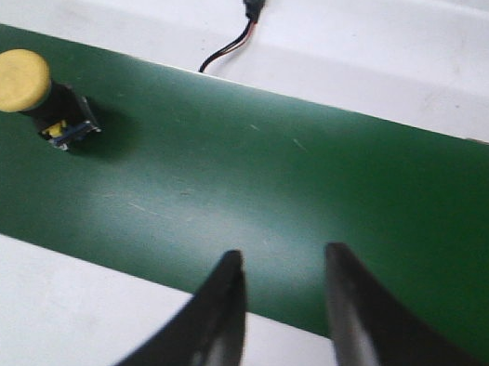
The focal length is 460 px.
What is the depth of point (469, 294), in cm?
27.9
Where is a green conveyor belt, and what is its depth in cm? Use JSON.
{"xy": [204, 166], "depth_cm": 31.1}
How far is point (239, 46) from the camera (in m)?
0.413
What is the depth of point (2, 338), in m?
0.353
